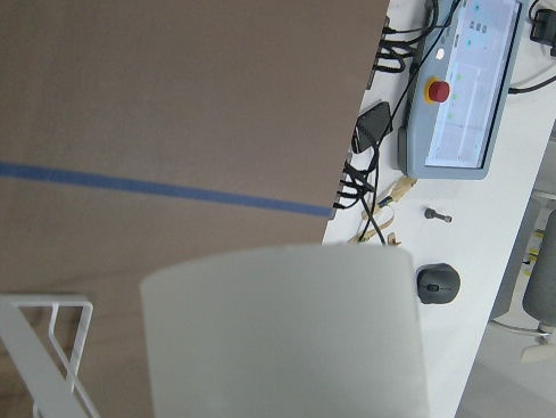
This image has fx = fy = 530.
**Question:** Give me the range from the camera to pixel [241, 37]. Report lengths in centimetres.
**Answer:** 42.1

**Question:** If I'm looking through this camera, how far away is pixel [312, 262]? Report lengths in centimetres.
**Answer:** 11.2

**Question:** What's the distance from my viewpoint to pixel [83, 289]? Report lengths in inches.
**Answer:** 15.6

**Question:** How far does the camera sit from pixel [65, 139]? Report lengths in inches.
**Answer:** 13.9

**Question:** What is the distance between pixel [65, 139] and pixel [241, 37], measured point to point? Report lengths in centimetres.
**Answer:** 16.3

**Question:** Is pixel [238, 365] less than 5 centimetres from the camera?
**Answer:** no

